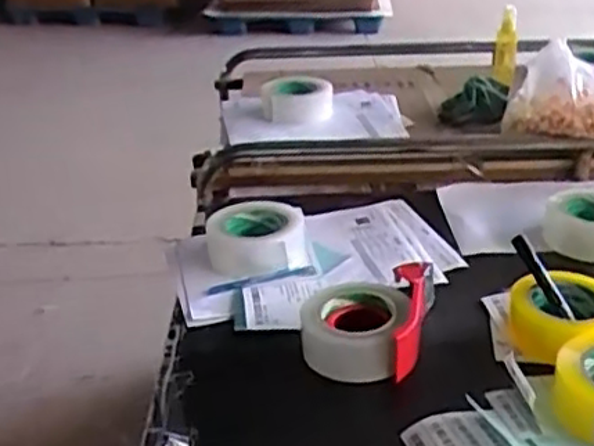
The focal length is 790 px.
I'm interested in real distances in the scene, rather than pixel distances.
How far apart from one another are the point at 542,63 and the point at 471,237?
32.3 centimetres

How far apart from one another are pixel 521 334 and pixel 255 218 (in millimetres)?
388

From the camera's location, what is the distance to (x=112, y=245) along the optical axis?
2752mm

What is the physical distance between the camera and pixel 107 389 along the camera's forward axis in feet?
6.877

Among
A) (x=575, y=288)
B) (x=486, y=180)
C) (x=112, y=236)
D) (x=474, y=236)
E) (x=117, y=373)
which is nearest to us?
(x=575, y=288)

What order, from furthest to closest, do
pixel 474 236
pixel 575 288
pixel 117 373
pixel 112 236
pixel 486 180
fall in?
pixel 112 236
pixel 117 373
pixel 486 180
pixel 474 236
pixel 575 288

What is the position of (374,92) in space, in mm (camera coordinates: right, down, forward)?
(139, -234, 1404)

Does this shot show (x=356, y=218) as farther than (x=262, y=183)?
No

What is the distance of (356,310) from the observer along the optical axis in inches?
32.33

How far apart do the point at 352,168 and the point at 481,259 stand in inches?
11.97

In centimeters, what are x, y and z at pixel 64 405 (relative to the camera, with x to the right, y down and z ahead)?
(-61.0, 47.7, 208.1)

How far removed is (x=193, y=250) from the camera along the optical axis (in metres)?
1.027

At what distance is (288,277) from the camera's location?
0.959 meters

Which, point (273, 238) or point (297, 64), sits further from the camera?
point (297, 64)

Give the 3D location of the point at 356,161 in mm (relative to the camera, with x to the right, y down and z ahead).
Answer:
(92, -95, 1212)

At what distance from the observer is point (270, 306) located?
35.26 inches

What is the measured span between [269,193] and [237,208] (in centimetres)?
19.3

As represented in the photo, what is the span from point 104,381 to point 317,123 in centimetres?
112.9

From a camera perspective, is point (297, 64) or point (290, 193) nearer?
point (290, 193)

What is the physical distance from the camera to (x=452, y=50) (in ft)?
5.667

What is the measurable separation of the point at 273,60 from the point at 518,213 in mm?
689

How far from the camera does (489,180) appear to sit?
1208mm

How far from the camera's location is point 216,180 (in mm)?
1204
